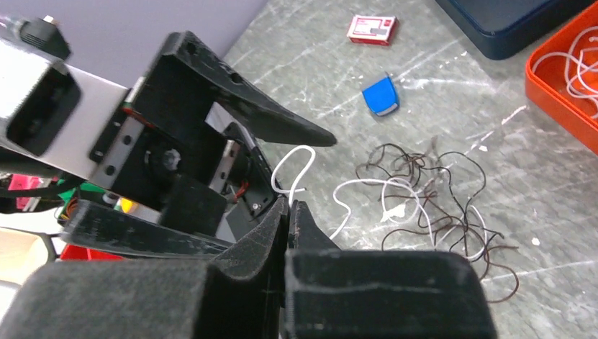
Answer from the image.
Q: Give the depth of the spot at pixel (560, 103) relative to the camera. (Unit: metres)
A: around 0.29 m
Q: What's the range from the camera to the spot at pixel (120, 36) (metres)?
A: around 0.59 m
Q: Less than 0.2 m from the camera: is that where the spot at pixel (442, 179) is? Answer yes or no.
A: no
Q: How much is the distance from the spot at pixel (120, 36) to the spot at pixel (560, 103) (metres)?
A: around 0.68 m
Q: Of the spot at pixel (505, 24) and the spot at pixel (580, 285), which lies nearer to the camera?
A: the spot at pixel (580, 285)
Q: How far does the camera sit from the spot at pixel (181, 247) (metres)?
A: around 0.18 m
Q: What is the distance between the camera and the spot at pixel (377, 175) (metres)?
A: around 0.43 m
